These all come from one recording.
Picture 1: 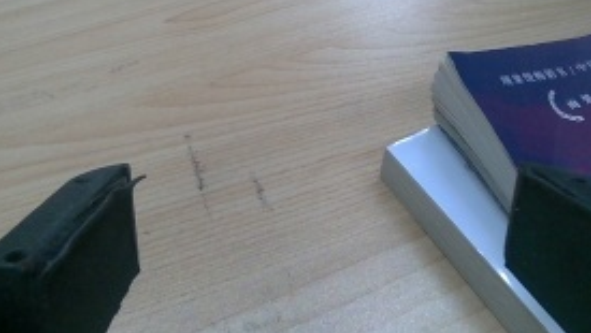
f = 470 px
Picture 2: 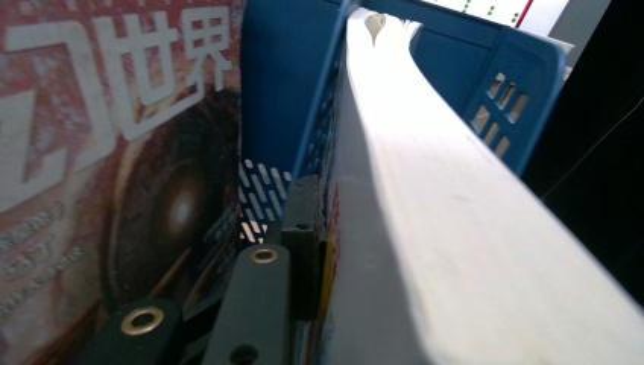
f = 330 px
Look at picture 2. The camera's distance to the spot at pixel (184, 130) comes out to fifteen centimetres.
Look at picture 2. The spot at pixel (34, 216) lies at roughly nine centimetres from the camera.
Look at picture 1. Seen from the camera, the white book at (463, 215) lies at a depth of fifteen centimetres.
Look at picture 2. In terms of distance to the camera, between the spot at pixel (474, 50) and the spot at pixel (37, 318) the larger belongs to the spot at pixel (474, 50).
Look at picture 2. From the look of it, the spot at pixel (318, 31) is twenty centimetres from the camera.
